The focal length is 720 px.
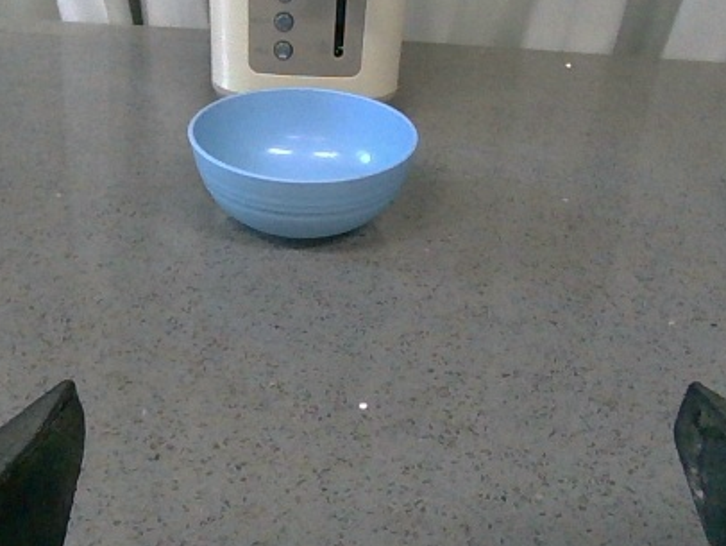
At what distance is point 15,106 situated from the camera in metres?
0.57

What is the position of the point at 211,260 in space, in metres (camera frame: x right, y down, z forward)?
(-0.087, -0.007, 0.402)

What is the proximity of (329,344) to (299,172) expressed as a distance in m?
0.16

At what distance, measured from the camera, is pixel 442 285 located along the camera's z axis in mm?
399

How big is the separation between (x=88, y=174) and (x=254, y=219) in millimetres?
160

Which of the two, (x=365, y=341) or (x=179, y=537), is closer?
(x=179, y=537)

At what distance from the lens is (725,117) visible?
0.67 m

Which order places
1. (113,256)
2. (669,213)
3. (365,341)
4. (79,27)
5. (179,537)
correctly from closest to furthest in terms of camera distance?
(179,537) < (365,341) < (113,256) < (669,213) < (79,27)

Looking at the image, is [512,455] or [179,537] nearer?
[179,537]

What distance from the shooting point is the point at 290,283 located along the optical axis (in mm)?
389

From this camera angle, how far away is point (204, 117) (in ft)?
1.40

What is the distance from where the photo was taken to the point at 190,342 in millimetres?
339

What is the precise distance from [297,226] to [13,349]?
15.8cm

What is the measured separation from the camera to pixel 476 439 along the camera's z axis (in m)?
0.30

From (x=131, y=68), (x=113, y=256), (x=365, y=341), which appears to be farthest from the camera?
(x=131, y=68)

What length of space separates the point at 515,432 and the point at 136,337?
0.18m

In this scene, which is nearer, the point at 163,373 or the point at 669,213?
the point at 163,373

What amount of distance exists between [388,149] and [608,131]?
256 millimetres

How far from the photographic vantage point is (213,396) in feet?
1.02

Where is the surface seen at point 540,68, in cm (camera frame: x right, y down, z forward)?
(18.4, -21.2, 75.2)

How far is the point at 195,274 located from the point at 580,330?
0.672 feet

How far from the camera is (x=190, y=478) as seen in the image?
271 mm

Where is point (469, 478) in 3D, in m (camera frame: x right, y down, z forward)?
(0.041, 0.080, 0.283)
